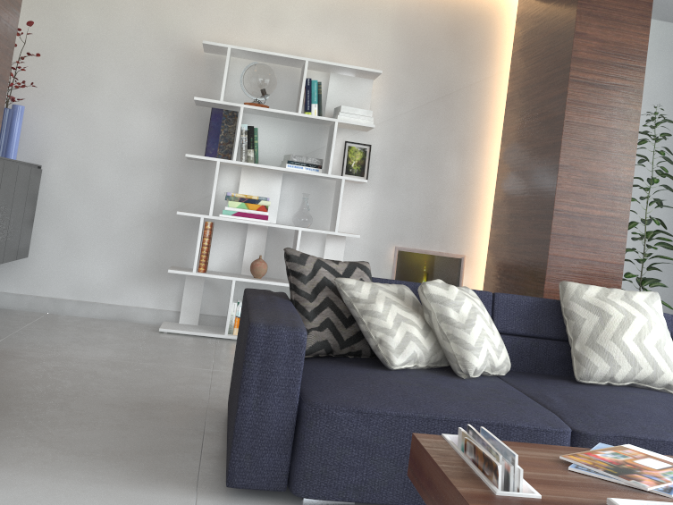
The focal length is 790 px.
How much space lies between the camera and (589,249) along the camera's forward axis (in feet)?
14.3

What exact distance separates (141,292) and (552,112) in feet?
9.25

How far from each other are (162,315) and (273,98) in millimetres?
1592

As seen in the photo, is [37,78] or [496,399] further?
[37,78]

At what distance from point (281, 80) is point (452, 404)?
3.30 metres

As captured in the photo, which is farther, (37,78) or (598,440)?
(37,78)

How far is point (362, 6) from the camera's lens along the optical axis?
17.3 ft

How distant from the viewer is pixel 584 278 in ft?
14.3

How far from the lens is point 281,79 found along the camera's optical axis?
5.24 meters

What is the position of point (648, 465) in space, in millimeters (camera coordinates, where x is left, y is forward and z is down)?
(-723, 1854, 490)

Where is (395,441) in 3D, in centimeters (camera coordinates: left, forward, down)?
(-17, 233, 54)

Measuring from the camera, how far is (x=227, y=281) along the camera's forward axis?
17.3 feet

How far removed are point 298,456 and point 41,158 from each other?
11.4 ft

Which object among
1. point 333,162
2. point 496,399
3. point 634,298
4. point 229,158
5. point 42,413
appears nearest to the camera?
point 496,399

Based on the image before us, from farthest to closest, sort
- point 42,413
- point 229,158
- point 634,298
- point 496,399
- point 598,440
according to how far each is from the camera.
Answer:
point 229,158 → point 634,298 → point 42,413 → point 496,399 → point 598,440

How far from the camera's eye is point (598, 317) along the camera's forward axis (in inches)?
125

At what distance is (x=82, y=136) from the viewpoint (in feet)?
16.7

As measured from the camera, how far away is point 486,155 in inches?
215

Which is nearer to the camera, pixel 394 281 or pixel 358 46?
pixel 394 281

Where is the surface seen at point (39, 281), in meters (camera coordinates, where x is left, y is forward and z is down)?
(1.87, 5.13, 0.17)

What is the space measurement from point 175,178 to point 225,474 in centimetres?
298

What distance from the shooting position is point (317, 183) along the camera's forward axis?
209 inches

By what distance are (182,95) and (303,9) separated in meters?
0.99
